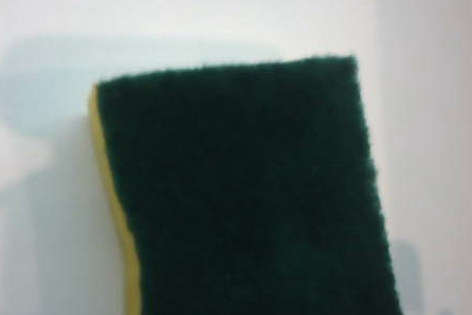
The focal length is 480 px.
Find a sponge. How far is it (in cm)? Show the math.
Position in the image: (237, 169)
Opposite edges: (126, 262), (383, 224)
Size in the image = sqrt((383 - 126)**2 + (262 - 224)**2) = 260 px
Real size ~ 6.8 cm
Distance from the camera = focal length * real size / size in the image = 480 * 6.8 / 260 = 12.6 cm
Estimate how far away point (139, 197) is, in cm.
10.6
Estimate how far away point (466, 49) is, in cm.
18.8
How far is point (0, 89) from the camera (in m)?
0.124
